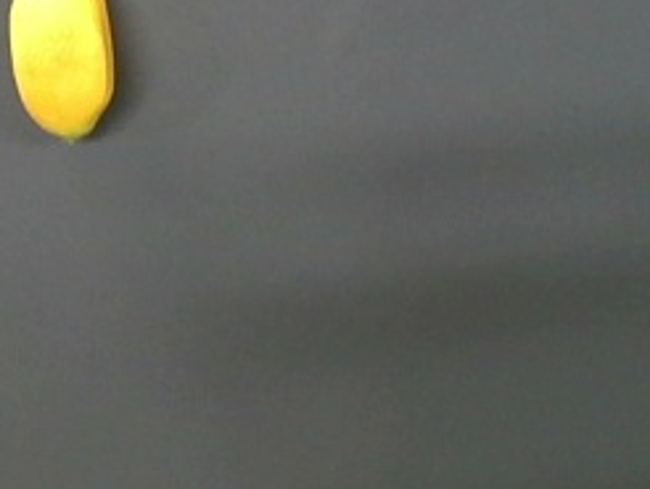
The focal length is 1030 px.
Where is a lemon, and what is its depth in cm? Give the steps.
Location: (64, 48)
Opposite edges: (9, 54), (117, 54)
Apparent span = 117 - 9 = 108 px
Actual span ≈ 5.4 cm
Depth = focal length × actual span / apparent span = 1030 × 5.4 / 108 = 51.5 cm
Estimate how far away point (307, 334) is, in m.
0.591
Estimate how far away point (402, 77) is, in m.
0.548
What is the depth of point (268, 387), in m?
0.602
